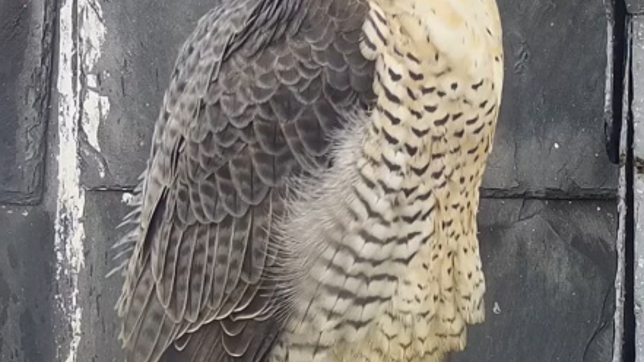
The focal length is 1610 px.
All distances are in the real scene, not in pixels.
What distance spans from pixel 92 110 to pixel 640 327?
1183 millimetres

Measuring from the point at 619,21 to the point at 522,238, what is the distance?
1.84 feet

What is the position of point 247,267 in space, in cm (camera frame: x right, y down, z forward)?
(-11, 13, 249)

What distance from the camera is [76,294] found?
325cm

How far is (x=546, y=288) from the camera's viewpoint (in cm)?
320

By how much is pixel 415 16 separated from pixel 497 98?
0.22 m

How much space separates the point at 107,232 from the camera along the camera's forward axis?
10.6 feet

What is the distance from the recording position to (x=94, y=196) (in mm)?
3235

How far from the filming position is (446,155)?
8.04 ft

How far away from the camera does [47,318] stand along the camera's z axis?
10.7ft

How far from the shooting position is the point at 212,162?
8.14ft

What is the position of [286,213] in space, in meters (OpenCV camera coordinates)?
(-0.05, 0.05, 2.46)

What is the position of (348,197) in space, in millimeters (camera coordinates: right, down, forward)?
(39, 25, 2397)

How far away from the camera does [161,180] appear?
2.61 meters

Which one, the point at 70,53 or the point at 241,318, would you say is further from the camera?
the point at 70,53

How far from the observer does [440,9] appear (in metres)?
2.43

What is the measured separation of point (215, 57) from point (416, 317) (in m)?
0.51

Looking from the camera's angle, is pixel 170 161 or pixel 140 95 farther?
pixel 140 95

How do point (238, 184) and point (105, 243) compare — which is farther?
point (105, 243)

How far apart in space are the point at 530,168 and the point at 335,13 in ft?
2.94

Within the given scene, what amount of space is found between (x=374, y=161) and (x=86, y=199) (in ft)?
3.31
